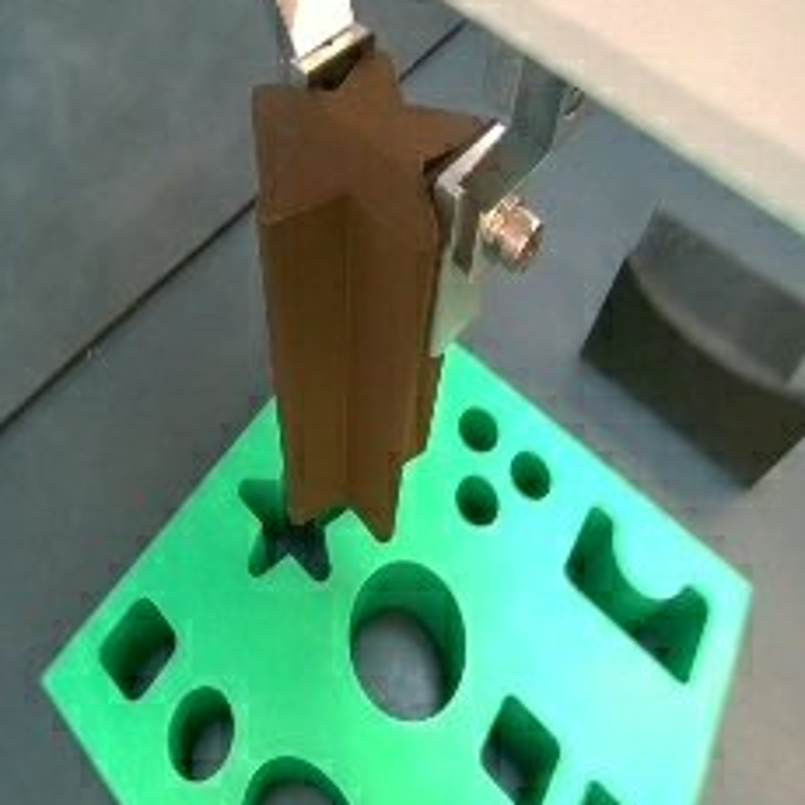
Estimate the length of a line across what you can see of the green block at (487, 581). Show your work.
Actual size ≈ 29.1 cm
Opposite edges: (124, 581), (743, 581)
Apparent size = 743 - 124 = 619 px
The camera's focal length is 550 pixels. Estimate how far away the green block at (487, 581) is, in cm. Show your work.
Depth = focal length * actual size / apparent size = 550 * 29.1 / 619 = 25.9 cm
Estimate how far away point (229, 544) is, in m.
0.257
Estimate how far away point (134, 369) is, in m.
0.358
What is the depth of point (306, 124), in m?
0.122
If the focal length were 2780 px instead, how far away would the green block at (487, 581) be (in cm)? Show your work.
Depth = focal length * actual size / apparent size = 2780 * 29.1 / 619 = 130.7 cm
